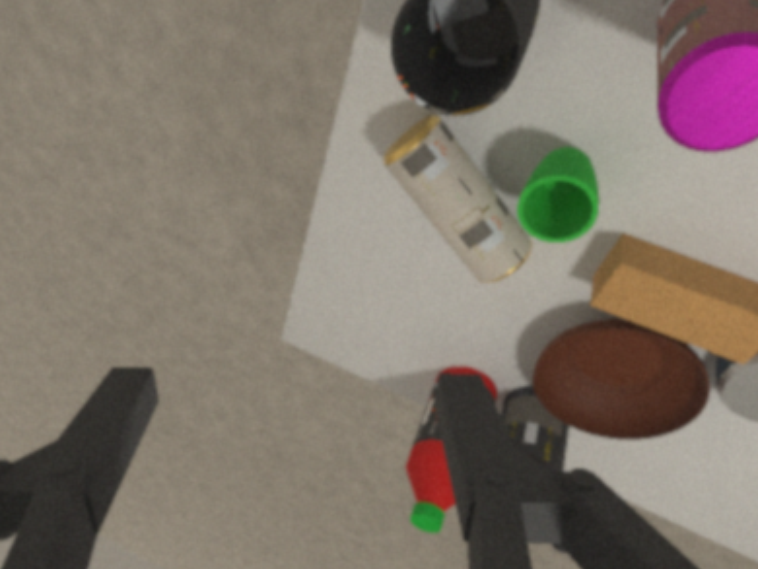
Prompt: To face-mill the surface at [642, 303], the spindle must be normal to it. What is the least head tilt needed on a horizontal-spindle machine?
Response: About 90 deg.

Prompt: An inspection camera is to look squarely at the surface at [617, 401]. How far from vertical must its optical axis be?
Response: About 30 deg.

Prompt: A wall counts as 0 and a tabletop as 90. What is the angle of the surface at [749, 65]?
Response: About 90 deg.

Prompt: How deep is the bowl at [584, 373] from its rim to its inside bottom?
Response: About 3.7 centimeters.

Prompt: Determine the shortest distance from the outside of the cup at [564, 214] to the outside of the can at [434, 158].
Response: About 2.1 centimeters.

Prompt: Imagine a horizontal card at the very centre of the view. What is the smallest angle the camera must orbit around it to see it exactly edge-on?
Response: About 47 deg.

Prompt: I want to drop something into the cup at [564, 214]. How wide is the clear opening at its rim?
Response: About 4.6 centimeters.

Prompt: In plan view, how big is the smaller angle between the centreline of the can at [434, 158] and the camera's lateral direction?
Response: About 48 deg.

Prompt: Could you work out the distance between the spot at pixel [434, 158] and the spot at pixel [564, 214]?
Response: About 10.7 centimeters.

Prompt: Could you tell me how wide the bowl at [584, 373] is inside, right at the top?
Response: About 13.8 centimeters.

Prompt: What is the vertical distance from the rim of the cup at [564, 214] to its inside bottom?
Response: About 5.2 centimeters.

